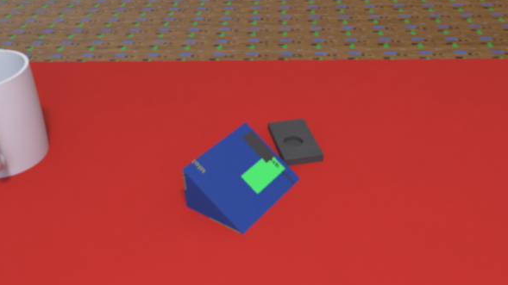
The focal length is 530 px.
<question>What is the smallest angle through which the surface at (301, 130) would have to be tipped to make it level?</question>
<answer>roughly 0 degrees</answer>
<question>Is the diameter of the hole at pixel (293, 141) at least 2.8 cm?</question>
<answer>no</answer>
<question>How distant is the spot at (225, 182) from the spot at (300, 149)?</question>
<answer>roughly 10.0 cm</answer>
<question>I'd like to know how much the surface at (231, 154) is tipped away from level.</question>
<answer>roughly 34 degrees</answer>
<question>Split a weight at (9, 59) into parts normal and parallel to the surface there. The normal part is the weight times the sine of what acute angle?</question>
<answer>roughly 0 degrees</answer>
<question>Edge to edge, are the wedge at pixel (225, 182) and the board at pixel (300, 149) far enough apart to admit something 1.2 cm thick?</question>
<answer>no</answer>
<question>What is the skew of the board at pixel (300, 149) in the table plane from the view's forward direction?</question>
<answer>roughly 11 degrees</answer>
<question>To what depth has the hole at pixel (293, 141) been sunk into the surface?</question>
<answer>roughly 0.5 cm</answer>
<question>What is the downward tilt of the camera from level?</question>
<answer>roughly 34 degrees</answer>
